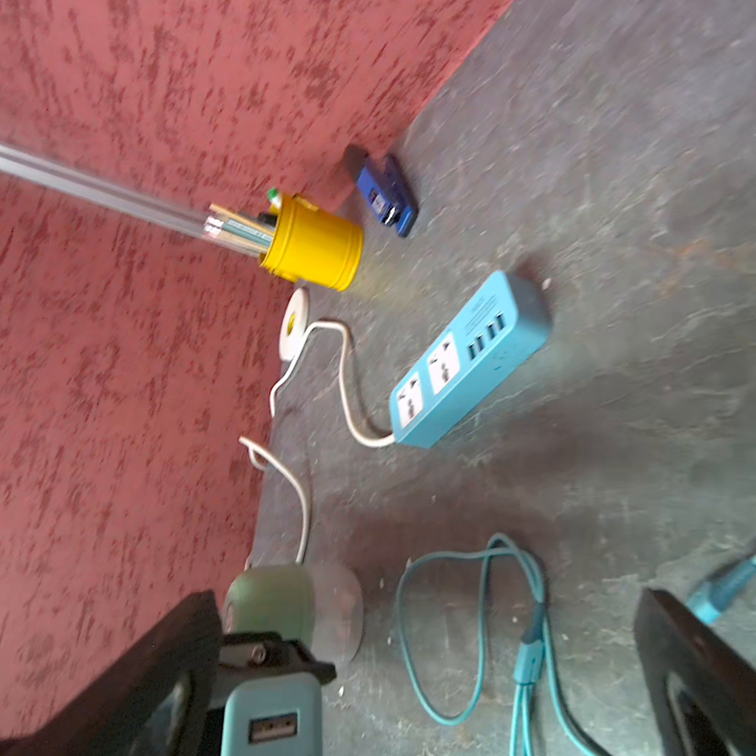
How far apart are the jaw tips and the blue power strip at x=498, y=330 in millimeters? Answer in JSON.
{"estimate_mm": 221}
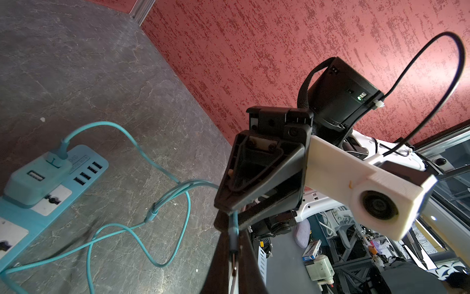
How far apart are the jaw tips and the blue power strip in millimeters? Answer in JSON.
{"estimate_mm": 228}
